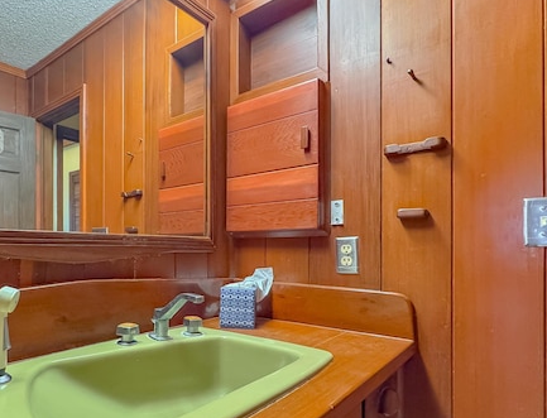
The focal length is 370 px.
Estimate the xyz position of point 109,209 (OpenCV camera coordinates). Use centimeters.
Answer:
(-43, 0, 94)

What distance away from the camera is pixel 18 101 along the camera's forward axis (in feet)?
2.49

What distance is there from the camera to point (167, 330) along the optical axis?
0.88 metres

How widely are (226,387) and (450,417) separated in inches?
20.6

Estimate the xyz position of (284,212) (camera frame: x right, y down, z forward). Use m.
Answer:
(0.03, 0.01, 1.13)

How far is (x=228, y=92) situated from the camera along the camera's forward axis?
1.31 meters

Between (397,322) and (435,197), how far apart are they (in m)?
0.32

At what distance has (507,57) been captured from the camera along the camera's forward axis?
0.88 meters

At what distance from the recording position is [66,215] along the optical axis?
832 millimetres

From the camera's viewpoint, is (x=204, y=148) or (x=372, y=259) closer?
(x=372, y=259)

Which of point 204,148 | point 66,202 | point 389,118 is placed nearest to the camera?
point 66,202

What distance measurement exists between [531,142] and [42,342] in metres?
1.09

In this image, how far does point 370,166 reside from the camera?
1.04 meters

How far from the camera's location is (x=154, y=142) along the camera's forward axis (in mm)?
1166

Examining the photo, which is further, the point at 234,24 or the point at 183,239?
the point at 234,24

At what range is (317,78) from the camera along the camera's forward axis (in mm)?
1112

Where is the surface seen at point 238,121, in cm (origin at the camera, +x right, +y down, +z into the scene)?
(-12, -29, 125)

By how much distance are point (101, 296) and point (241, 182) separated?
0.57 m

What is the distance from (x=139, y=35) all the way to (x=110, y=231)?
60 centimetres

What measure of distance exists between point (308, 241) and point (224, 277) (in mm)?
325

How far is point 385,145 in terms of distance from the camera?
1014 millimetres

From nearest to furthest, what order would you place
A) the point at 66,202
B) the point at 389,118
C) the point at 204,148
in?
the point at 66,202
the point at 389,118
the point at 204,148

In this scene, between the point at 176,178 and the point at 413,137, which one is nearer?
the point at 413,137
